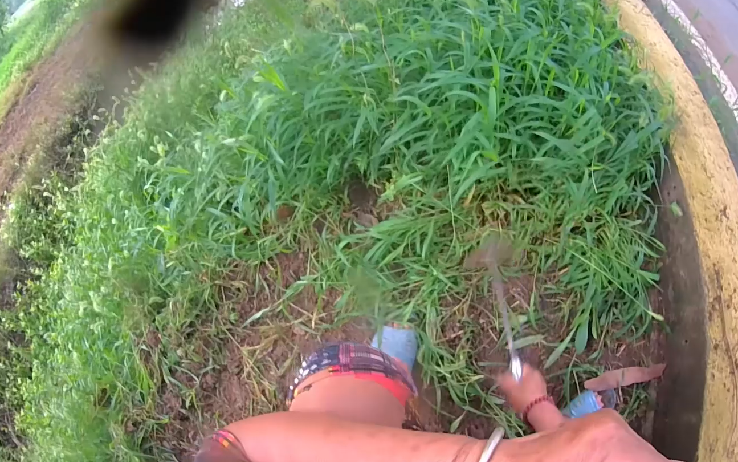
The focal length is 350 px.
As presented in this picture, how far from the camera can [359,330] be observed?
74.2 centimetres

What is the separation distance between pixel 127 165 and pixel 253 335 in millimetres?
1268

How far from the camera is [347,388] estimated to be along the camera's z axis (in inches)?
10.77

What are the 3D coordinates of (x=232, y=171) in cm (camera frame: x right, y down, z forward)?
(-35.1, -15.7, 85.3)

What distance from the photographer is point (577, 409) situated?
1.726 ft

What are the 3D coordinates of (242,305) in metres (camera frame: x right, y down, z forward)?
(-0.333, 0.193, 0.870)

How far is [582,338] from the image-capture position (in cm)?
59.8

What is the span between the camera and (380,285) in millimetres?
718

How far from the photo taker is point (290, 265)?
88.3cm

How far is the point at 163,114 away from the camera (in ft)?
4.964

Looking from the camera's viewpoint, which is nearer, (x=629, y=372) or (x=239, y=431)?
(x=239, y=431)

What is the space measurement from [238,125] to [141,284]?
735 mm

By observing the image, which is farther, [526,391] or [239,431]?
[526,391]

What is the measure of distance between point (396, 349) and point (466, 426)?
0.722 feet

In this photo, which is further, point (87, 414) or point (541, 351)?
point (87, 414)

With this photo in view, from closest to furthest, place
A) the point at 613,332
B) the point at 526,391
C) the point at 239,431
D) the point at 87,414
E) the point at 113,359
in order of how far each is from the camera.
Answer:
1. the point at 239,431
2. the point at 526,391
3. the point at 613,332
4. the point at 87,414
5. the point at 113,359

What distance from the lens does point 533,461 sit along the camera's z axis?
12.3 centimetres

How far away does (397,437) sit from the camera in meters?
0.189

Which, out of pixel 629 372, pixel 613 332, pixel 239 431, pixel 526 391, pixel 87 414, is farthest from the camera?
pixel 87 414

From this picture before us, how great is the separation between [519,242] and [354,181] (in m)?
0.450

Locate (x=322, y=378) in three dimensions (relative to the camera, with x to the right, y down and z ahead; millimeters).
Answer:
(-40, 128, 285)

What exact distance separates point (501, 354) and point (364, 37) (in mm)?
736

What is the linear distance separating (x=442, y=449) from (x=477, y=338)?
1.812ft
